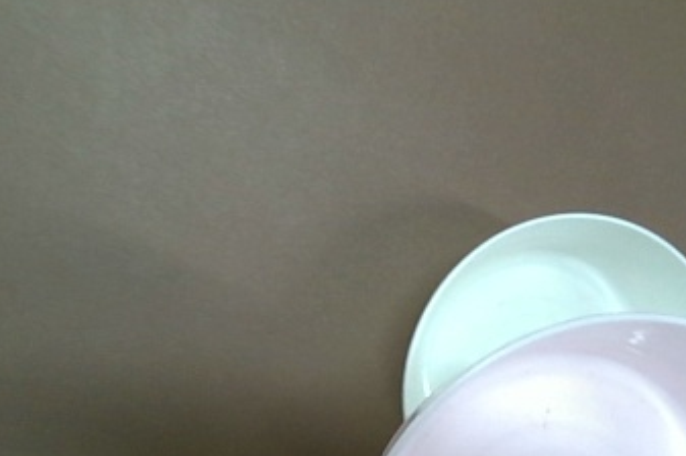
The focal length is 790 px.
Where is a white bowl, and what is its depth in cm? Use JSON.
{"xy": [550, 269], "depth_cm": 29.5}
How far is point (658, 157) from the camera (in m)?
0.312
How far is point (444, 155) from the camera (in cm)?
29.5
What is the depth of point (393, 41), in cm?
28.8
